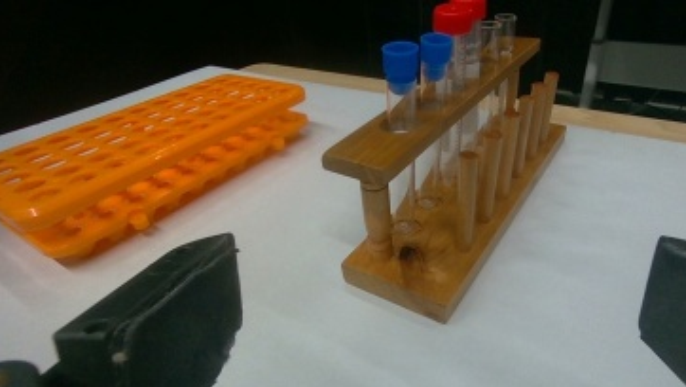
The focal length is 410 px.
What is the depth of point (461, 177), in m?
0.211
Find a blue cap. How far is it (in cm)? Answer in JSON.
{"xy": [434, 42], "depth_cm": 21.2}
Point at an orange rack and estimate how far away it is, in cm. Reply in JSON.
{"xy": [91, 181], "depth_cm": 26.3}
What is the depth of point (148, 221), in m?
0.309
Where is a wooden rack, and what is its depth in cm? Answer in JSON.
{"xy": [415, 268], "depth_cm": 22.9}
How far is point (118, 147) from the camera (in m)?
0.308
